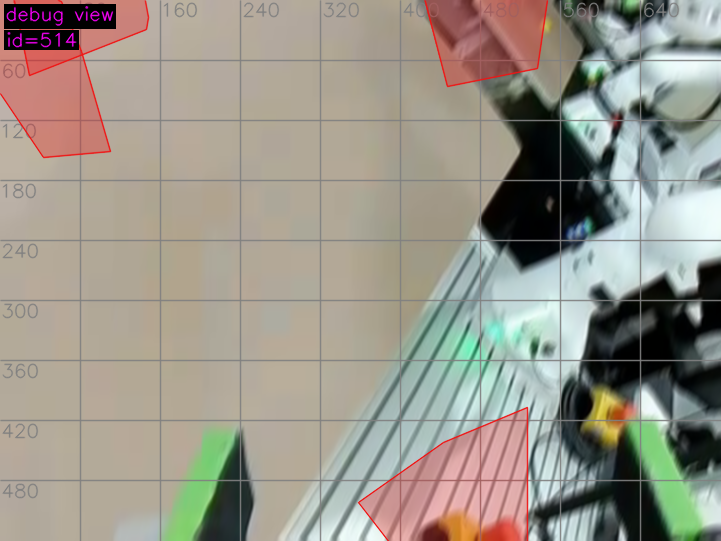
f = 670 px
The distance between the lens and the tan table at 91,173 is 45.3 centimeters.
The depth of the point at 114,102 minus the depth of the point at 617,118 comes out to -158.9 centimeters.
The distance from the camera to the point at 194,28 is 61.5 centimeters.
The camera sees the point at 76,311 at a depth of 40.0 centimeters.
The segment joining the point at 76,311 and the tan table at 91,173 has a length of 11.0 centimeters.
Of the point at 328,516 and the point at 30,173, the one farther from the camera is the point at 328,516.
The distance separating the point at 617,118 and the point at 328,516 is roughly 186.0 centimeters.
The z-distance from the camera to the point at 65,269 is 40.7 centimeters.
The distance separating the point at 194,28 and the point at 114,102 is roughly 15.7 centimeters.
